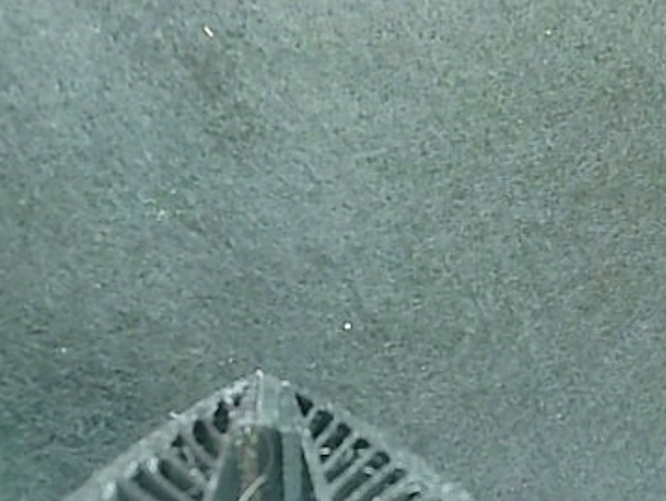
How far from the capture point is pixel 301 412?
12.4 cm

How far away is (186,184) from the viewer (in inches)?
6.18

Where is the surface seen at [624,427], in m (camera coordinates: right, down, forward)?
(0.060, 0.036, 0.174)

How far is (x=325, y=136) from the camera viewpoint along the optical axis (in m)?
0.168

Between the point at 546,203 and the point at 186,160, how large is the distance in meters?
0.077

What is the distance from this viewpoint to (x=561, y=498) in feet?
0.543

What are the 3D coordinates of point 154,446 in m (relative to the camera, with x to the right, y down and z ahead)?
(-0.023, 0.026, 0.110)

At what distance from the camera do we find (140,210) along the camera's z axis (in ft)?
0.503

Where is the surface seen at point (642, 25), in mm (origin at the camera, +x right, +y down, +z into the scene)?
(72, -52, 199)

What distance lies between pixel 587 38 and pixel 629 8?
0.050 ft

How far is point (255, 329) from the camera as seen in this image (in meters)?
0.155

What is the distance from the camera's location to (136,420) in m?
0.145

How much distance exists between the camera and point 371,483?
0.347ft

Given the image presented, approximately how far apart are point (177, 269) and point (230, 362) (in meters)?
0.020

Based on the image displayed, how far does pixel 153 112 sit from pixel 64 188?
0.073ft

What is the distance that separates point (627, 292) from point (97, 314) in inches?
4.33

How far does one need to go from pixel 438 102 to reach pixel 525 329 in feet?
0.165

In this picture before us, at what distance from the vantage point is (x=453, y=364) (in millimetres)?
165
